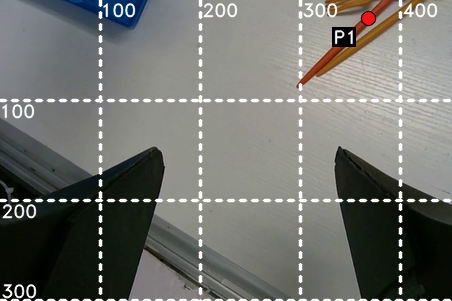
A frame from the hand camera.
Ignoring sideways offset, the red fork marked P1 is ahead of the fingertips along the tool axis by 7.8 inches.
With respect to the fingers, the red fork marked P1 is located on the right.
